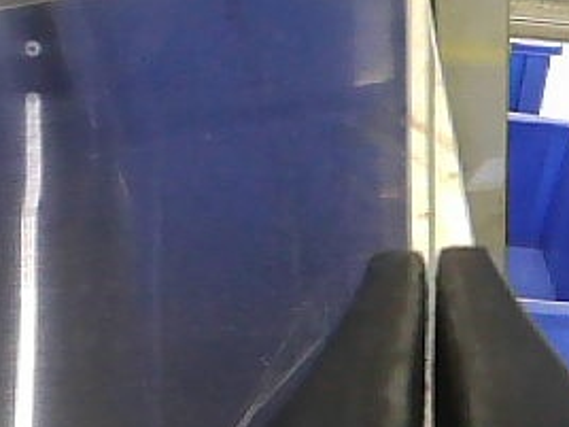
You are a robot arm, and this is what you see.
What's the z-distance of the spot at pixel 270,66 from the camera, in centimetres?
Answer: The spot at pixel 270,66 sits about 50.2 centimetres away.
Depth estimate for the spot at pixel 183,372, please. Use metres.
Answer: Estimated at 0.339 metres.
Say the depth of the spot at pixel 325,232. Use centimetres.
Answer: 39.0 centimetres from the camera.
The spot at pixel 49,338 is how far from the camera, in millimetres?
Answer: Approximately 358 millimetres.
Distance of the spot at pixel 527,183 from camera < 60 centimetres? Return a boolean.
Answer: false
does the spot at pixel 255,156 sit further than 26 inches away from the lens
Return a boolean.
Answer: false
